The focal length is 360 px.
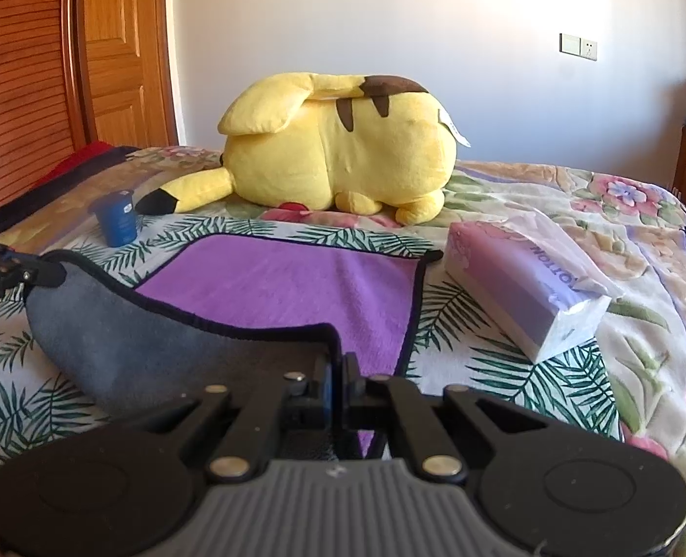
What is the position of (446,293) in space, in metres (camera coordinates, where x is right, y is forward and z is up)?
(0.095, 0.322, -0.014)

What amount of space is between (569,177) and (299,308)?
2.129ft

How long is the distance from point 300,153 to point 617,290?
0.428 m

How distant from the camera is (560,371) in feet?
0.769

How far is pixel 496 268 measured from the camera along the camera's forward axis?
272 mm

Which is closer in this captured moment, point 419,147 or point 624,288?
point 624,288

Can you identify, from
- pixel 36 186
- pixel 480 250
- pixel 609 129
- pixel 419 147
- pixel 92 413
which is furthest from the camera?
pixel 609 129

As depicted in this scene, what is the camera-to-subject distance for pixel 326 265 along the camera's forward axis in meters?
0.357

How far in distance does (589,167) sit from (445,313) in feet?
4.425

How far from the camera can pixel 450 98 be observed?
1.236 meters

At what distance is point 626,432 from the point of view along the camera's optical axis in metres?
0.194

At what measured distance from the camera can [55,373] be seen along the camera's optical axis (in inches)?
8.75

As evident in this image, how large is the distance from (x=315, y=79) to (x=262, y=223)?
236 millimetres

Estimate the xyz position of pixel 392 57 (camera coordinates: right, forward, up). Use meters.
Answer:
(0.195, 1.214, 0.862)

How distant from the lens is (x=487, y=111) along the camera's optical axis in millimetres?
1214

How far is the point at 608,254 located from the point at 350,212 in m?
0.387

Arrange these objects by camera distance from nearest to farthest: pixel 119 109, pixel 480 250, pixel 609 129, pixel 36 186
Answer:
1. pixel 480 250
2. pixel 36 186
3. pixel 609 129
4. pixel 119 109

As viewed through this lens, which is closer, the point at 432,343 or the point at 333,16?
the point at 432,343

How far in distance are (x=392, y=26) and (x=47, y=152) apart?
48.92 inches

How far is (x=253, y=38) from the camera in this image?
1.306 meters

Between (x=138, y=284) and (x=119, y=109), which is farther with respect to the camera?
(x=119, y=109)

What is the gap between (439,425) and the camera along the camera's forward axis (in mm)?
70

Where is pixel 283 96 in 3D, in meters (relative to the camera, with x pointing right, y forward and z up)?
(-0.085, 0.469, 0.263)
